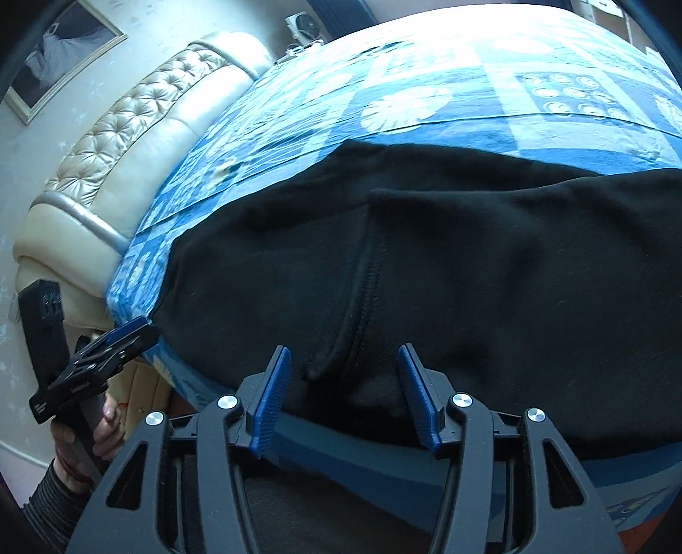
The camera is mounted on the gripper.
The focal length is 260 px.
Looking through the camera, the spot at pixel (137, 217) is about 75.4 centimetres away.
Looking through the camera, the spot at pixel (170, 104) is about 81.1 centimetres away.
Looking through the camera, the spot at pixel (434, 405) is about 7.3 centimetres away.
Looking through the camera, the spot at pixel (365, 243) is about 17.5 centimetres away.
